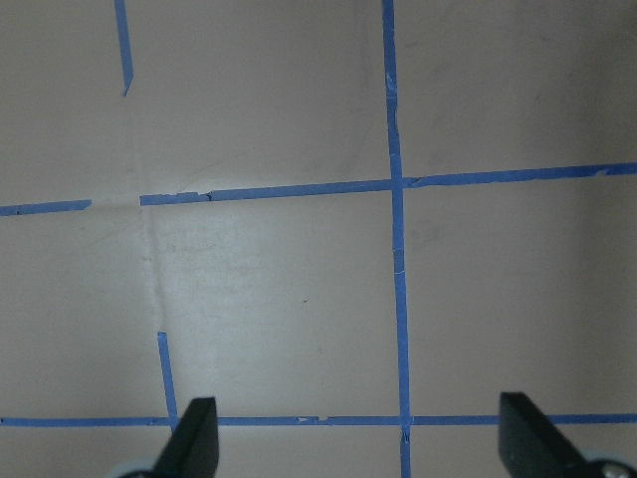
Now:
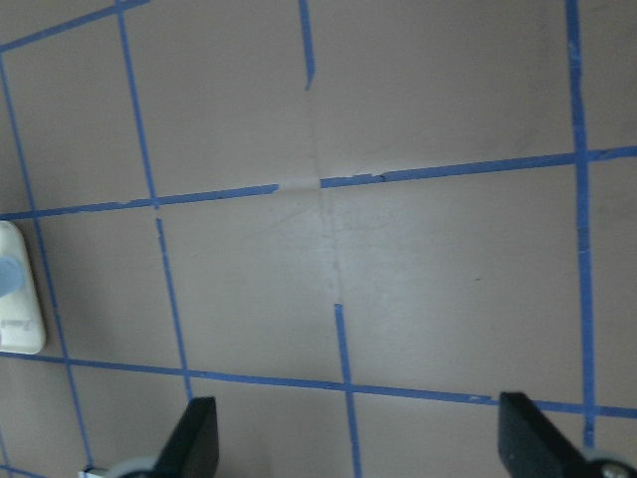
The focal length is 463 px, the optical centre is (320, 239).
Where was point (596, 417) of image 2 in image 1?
[411, 427]
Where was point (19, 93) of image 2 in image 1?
out of view
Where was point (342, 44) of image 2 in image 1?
[163, 50]
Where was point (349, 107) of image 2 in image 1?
[172, 118]
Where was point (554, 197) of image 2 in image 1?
[373, 221]
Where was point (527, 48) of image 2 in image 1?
[347, 76]
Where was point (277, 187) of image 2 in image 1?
[89, 203]
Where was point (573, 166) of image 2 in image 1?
[390, 192]
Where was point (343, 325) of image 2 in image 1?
[168, 354]
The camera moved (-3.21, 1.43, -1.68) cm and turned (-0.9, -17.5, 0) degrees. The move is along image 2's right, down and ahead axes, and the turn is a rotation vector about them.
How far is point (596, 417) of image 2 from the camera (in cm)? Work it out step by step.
In image 1: (411, 427)
Lens distortion: small
Corrected for the turn = (411, 427) rotated by (0.9, 17.5, 0) degrees = (571, 440)
Disparity in x = 571 − 596 = -25 px
Pixels from centre = 571 − 320 = 251 px
Depth = (focal length × move right − pixels from centre × move ahead) ÷ disparity = (463 × (-3.21) − 251 × (-1.68)) ÷ (-25) = (-1486.23 − (-421.68)) ÷ (-25) = -1064.55 ÷ (-25) = 42.6 cm
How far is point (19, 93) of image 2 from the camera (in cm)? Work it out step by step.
In image 1: out of view, so can't triangulate
Depth ≈ 66.2 cm
